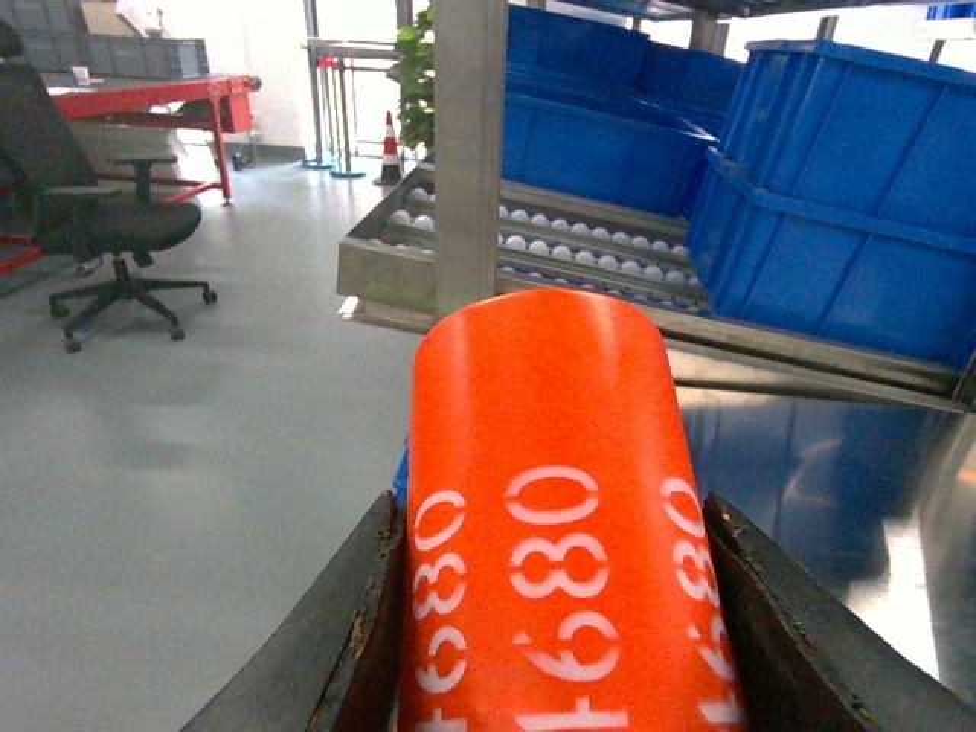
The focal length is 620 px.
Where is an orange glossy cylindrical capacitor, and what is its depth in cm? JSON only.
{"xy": [565, 610], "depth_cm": 7.1}
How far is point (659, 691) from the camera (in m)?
0.07
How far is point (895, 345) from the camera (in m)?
0.78
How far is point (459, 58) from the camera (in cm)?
56.9
